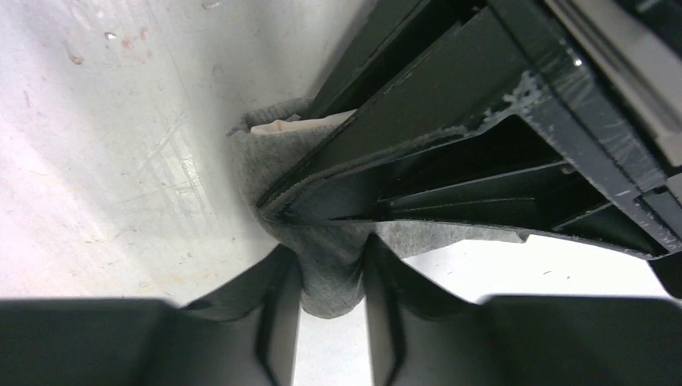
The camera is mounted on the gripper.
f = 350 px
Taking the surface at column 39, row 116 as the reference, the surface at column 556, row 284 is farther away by 16.1 cm.
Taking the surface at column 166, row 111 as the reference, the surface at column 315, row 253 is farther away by 2.4 cm.
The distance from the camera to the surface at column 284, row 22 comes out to 9.8 cm.
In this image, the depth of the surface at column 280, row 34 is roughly 10.0 cm.
